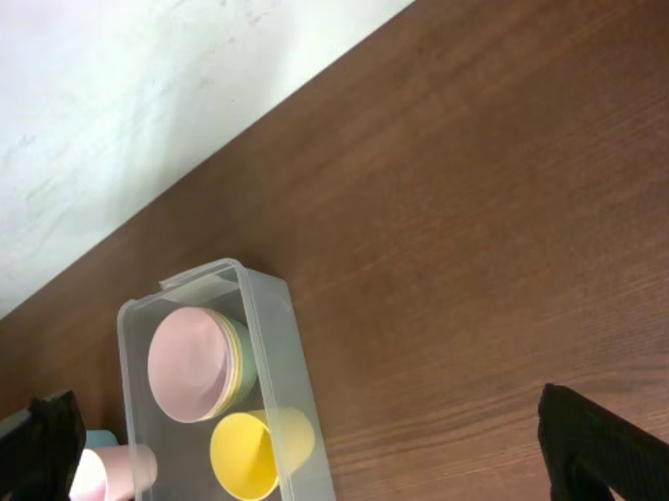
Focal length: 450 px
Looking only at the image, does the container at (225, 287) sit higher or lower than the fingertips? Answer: higher
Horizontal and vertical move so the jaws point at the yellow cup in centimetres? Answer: left: 5.3 centimeters and down: 27.8 centimeters
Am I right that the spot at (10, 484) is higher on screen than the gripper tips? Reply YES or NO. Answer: NO
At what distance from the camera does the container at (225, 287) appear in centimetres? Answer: 49.8 centimeters
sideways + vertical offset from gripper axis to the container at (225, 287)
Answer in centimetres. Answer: left: 8.5 centimeters and down: 17.4 centimeters
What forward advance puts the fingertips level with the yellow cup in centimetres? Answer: 22.0 centimeters
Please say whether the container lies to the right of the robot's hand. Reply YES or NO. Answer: NO
